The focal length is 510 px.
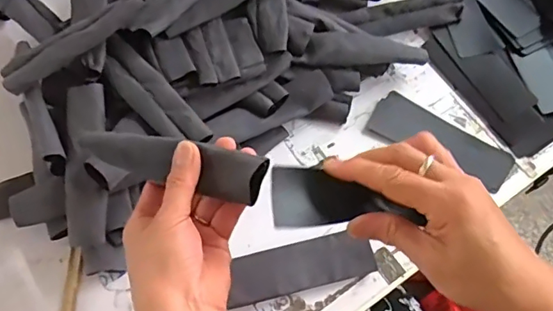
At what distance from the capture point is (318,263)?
1.536ft

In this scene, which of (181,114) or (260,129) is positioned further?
(260,129)

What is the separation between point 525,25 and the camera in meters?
0.59

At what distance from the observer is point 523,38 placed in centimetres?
57.9

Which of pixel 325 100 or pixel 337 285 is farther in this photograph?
pixel 325 100

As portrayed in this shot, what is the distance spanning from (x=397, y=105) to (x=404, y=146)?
0.788 ft

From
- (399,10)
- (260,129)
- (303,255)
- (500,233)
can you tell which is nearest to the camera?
(500,233)

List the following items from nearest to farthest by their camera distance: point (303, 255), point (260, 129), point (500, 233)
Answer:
point (500, 233) → point (303, 255) → point (260, 129)

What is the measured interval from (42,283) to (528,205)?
1277 mm

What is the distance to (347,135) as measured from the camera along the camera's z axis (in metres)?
0.55

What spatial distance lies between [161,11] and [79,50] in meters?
0.09

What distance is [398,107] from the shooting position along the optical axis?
1.845 ft

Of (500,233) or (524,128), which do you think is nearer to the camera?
(500,233)

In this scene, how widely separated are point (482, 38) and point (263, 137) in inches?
11.47

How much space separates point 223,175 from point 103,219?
0.17 metres

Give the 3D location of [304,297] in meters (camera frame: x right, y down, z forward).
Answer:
(0.027, 0.133, 0.473)

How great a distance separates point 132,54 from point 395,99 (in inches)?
11.22

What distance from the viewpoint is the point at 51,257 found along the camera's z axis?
0.48 meters

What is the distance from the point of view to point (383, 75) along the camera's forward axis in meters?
0.58

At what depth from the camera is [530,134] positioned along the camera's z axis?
545 millimetres

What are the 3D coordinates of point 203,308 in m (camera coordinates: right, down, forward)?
(-0.046, 0.098, 0.322)

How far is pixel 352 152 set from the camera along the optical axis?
0.54 meters

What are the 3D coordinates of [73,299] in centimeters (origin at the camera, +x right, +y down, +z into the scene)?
(-18.5, 13.1, 46.3)
